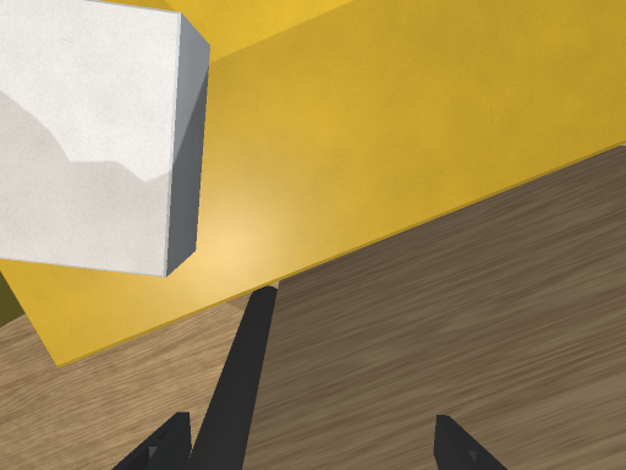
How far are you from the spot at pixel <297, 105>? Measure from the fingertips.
around 5.1 inches
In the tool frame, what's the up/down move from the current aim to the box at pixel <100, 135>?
up: 4.3 inches
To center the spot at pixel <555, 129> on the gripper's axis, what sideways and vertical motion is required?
right: 4.0 inches, up: 4.4 inches
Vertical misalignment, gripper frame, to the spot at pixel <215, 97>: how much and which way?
up: 4.9 inches
